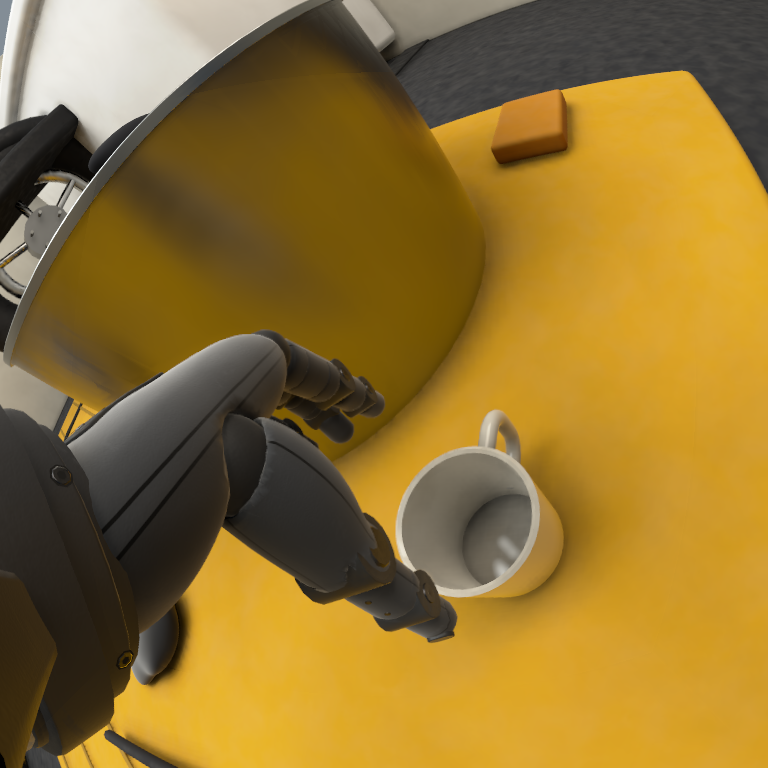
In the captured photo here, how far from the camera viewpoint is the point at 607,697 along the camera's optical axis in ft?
0.541

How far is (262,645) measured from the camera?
329 mm

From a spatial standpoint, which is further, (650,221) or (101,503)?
(650,221)

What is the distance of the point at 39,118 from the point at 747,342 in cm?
252.3

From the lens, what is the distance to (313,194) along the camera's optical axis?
23.9 centimetres

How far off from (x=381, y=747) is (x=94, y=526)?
0.316 meters

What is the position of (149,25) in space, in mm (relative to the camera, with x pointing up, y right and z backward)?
(1183, -774, -758)

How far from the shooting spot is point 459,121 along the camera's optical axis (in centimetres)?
66.2

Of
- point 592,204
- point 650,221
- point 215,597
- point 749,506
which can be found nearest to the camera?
point 749,506

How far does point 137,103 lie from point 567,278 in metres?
1.718

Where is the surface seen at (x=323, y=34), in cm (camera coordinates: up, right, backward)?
(25.5, -4.4, -20.8)

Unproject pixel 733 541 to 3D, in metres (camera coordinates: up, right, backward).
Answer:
(-0.099, 0.221, -0.167)

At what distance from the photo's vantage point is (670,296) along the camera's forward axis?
0.889 ft

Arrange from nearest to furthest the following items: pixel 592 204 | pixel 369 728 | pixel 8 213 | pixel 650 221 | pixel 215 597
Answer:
pixel 369 728, pixel 650 221, pixel 592 204, pixel 215 597, pixel 8 213

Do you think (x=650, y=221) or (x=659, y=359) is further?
(x=650, y=221)

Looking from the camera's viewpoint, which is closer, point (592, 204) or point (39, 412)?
point (592, 204)

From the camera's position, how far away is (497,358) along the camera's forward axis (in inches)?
13.74

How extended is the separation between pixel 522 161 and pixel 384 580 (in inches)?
22.23

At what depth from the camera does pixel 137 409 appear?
68 millimetres

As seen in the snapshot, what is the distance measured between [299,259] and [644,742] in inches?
15.42

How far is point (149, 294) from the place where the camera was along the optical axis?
0.217m

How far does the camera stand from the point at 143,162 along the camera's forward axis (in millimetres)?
170

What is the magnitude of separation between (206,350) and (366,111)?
24.8 cm
